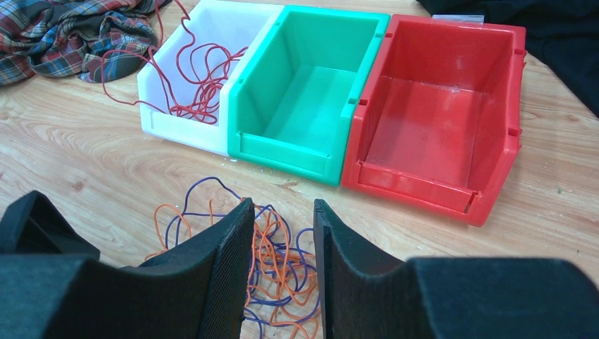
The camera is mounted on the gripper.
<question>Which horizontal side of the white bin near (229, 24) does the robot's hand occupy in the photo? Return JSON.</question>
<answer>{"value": "right"}</answer>
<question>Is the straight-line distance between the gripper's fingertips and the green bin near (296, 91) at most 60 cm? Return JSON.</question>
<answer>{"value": true}</answer>
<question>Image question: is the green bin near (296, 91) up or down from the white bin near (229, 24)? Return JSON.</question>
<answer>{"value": "down"}</answer>
